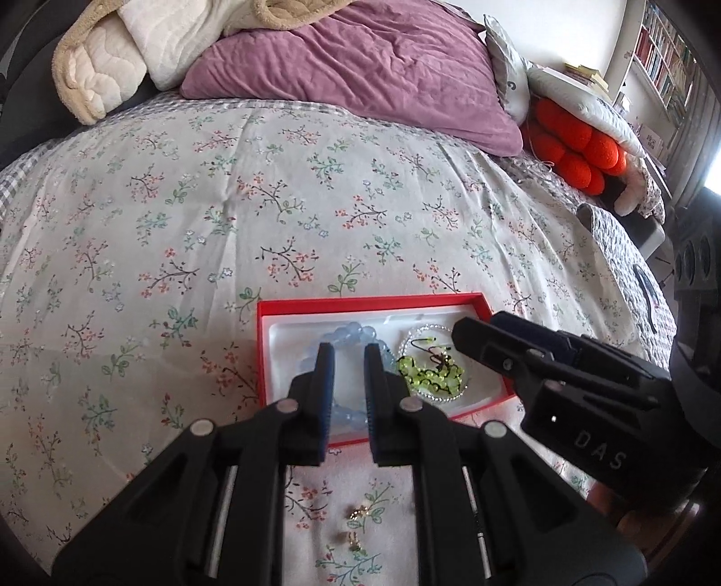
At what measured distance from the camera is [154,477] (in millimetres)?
43

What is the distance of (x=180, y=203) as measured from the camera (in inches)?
10.30

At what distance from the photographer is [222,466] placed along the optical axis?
5.9 cm

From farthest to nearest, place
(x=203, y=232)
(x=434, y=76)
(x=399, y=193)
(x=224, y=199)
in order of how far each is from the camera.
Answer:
(x=434, y=76) → (x=399, y=193) → (x=224, y=199) → (x=203, y=232)

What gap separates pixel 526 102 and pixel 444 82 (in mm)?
329

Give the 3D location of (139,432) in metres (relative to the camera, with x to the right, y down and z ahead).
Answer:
(-0.149, 0.106, 0.133)

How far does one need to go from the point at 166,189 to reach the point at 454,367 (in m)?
0.345

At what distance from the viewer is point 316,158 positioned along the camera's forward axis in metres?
0.317

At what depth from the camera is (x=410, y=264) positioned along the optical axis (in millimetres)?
280

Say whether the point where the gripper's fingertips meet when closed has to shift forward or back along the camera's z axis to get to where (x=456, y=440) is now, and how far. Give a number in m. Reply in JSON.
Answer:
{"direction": "back", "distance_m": 0.066}

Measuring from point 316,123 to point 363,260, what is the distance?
0.797 ft

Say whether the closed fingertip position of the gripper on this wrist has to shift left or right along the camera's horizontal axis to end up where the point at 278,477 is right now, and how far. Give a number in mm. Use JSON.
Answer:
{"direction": "left", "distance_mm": 16}

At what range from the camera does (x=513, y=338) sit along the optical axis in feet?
0.359

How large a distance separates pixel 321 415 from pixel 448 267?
0.829ft

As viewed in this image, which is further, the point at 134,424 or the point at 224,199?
the point at 224,199

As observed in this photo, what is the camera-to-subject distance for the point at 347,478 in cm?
15.7

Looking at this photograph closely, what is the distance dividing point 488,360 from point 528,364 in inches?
1.15

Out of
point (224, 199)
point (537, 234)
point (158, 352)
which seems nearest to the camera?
point (158, 352)

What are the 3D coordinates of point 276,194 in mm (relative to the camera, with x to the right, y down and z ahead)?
(-79, -98, 285)

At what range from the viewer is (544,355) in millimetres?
90

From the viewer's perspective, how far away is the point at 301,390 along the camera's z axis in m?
0.089

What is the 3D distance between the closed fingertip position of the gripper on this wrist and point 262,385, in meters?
0.052

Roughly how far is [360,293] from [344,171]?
0.530 feet

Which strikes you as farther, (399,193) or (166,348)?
(399,193)

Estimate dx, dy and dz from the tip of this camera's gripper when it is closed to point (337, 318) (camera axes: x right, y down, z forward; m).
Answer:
(-0.008, -0.011, 0.058)

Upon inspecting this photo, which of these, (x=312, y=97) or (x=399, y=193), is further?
(x=312, y=97)

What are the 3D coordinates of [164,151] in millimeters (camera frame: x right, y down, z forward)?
(-241, -174, 273)
